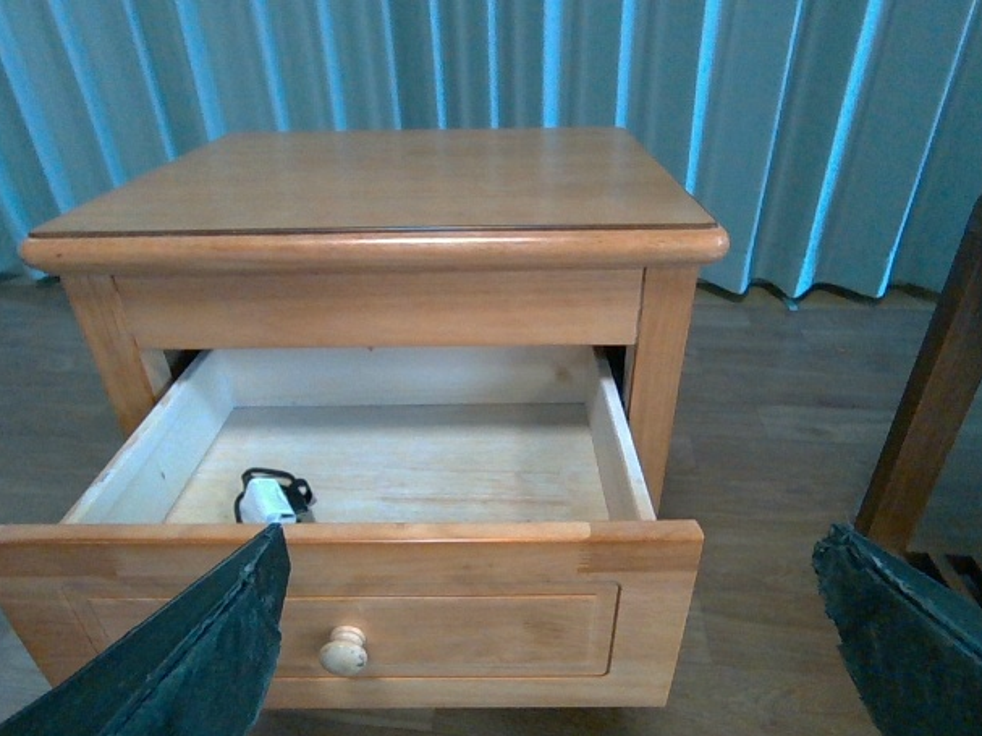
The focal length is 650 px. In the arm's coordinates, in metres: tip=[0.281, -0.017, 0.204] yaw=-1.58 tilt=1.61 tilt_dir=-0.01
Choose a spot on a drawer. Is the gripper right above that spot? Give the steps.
Drawer: pixel (486, 537)
Where the gripper would land: below the image
Gap right in the image ≈ -0.017 m
Gap up in the image ≈ 0.168 m
Image right, in the arm's axes = (cos(yaw), sin(yaw)) = (cos(-1.58), sin(-1.58)) = (-0.009, -1.000)
Image up, in the arm's axes = (-sin(yaw), cos(yaw)) = (1.000, -0.009)
Move = gap right * image right + gap up * image up = -0.017 * (-0.009, -1.000) + 0.168 * (1.000, -0.009) = (0.168, 0.015) m
New position = tip + move = (0.281, -0.017) + (0.168, 0.015) = (0.449, -0.002) m
Distance to move = sqrt(0.168^2 + 0.015^2) = 0.169 m
Lined up (within 0.02 m)? 0.169 >= 0.02, so no
